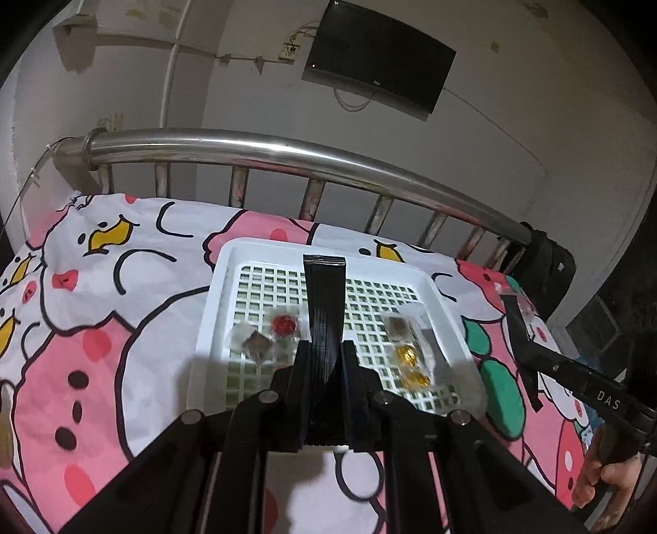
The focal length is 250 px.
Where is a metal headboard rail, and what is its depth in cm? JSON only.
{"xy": [163, 147], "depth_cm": 30.1}
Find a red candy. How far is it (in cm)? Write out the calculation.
Location: (283, 325)
Endpoints: (271, 325), (296, 325)
Size in pixels = 296 − 271 = 25 px
True size ≈ 2.5 cm
Depth = focal length × true size ÷ size in pixels = 250 × 2.5 ÷ 25 = 25.0 cm
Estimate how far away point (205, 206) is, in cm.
37.9
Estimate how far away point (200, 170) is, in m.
1.281
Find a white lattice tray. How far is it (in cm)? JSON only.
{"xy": [258, 275], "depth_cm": 31.5}
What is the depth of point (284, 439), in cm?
6.8
